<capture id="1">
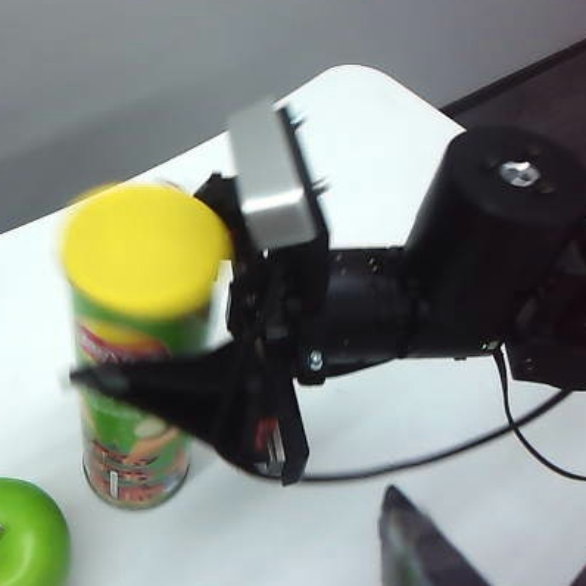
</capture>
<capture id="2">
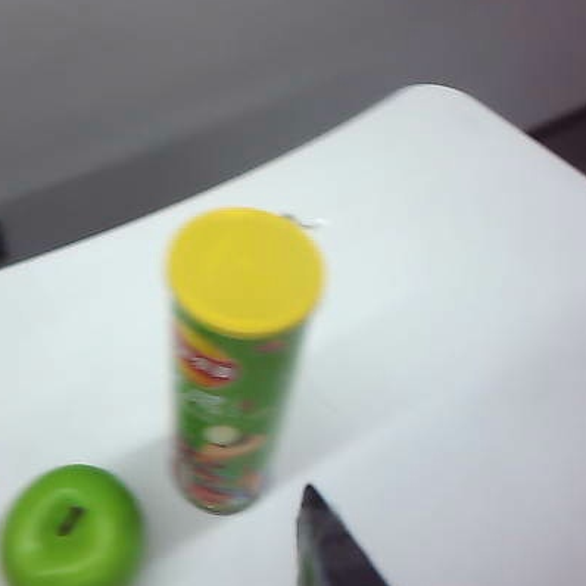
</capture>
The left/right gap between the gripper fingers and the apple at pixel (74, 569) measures 2.4 in to the left.
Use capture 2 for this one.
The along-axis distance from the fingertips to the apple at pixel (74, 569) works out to 6.2 in.
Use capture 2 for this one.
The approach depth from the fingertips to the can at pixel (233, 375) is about 6.2 in.
